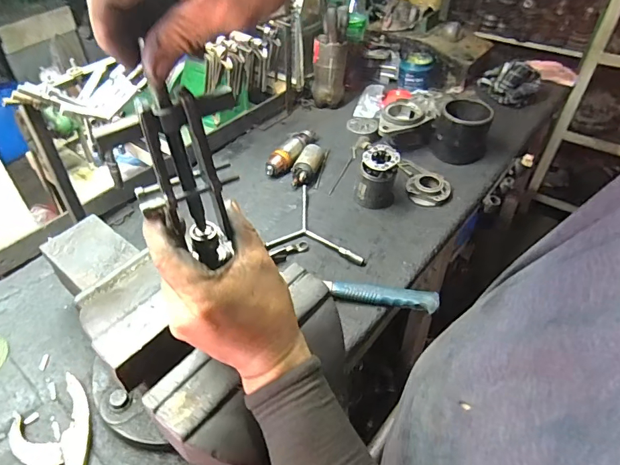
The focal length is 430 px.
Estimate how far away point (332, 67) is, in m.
1.147
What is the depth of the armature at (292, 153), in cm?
103.4
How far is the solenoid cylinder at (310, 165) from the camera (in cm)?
99.1
